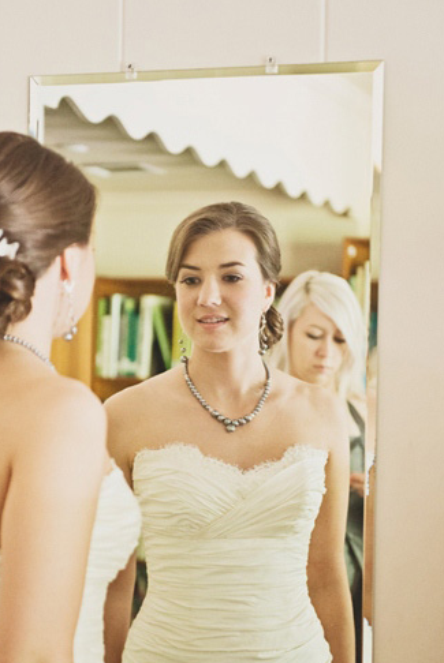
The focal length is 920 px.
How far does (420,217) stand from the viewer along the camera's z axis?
76.9 inches

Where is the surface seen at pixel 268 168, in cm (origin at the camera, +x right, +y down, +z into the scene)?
(10, -34, 193)

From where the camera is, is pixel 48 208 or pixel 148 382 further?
pixel 148 382

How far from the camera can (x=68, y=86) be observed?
205cm

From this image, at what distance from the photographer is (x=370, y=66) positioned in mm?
1948

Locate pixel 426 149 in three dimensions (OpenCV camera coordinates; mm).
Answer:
(429, -381, 1957)

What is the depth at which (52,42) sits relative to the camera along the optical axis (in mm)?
2093

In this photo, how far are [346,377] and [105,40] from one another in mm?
920

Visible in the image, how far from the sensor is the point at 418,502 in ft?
6.31

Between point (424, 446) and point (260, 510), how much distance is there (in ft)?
1.35

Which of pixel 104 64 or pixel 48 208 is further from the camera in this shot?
pixel 104 64

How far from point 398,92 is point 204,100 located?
1.33 ft

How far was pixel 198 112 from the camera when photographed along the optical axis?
197 centimetres

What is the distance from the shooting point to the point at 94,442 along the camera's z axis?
1.27 meters

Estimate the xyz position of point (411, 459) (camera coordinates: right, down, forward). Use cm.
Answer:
(40, 27, 193)

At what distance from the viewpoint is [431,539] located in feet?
6.30

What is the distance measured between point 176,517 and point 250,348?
1.21 feet

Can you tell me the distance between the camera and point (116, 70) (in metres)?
2.06

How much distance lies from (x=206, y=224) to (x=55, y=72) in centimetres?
54

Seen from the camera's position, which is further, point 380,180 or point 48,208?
point 380,180

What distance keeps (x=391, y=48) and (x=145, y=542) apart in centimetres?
114
